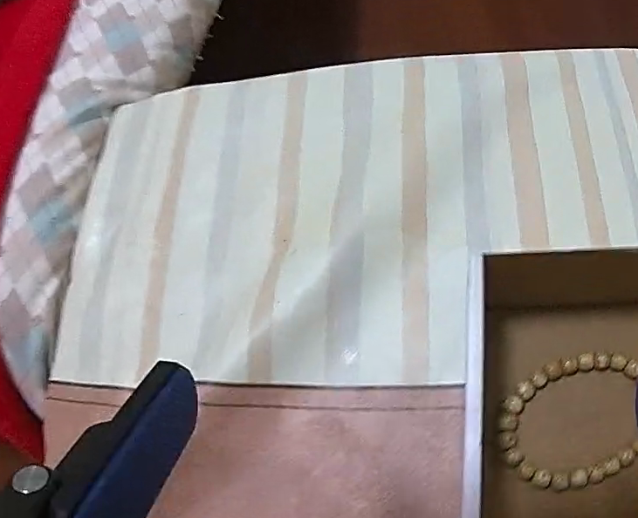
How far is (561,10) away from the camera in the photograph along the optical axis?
0.881 metres

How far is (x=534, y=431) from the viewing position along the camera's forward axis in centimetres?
23.4

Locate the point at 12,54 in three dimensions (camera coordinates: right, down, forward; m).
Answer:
(-0.273, -0.164, 0.384)

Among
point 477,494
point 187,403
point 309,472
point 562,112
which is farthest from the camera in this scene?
point 562,112

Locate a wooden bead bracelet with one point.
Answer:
(563, 425)

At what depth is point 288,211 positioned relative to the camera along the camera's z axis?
31.7cm

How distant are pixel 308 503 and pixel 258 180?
19.1 centimetres

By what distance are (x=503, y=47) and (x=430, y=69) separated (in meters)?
0.661

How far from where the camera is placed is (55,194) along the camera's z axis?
34.6 centimetres

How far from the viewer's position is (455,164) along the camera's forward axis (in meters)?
0.298

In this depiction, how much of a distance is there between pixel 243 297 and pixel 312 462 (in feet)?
0.322

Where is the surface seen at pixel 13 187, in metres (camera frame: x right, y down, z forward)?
(-0.221, -0.044, 0.336)

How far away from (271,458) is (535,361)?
14.2 cm

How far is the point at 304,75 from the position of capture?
358 millimetres

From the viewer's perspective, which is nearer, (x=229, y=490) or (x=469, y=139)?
(x=229, y=490)

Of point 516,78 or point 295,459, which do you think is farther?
point 516,78

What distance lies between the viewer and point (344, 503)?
24.7 centimetres

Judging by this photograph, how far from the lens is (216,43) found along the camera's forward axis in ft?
3.479
